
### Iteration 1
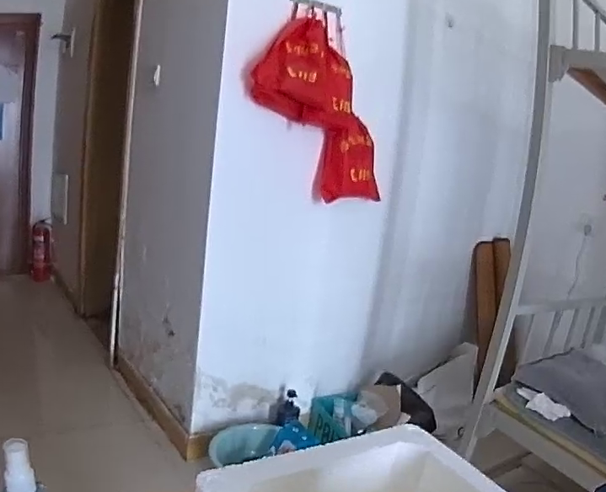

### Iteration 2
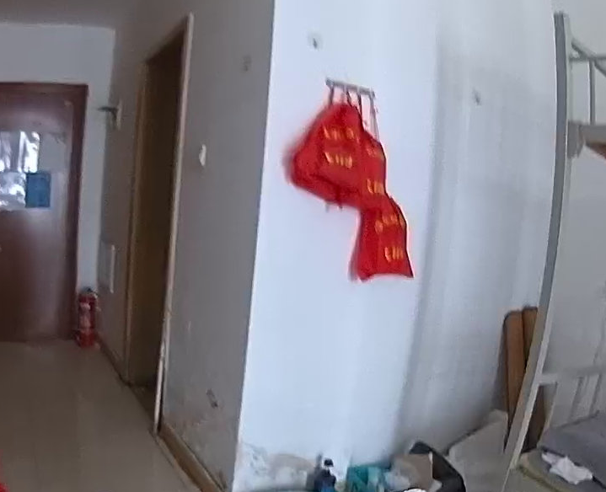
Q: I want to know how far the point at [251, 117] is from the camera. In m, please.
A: about 1.68 m
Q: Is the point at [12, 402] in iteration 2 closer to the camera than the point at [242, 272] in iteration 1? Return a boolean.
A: false
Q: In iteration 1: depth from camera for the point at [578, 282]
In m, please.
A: about 2.13 m
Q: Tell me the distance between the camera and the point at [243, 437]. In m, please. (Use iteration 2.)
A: about 1.67 m
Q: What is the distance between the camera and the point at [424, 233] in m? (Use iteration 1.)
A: about 2.10 m
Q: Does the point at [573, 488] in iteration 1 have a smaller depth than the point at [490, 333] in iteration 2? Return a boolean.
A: true
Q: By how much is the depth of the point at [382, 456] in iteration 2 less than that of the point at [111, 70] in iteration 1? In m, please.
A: 0.50 m
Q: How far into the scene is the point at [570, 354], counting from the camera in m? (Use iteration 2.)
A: about 2.24 m
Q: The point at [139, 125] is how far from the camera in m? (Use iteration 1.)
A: about 1.99 m
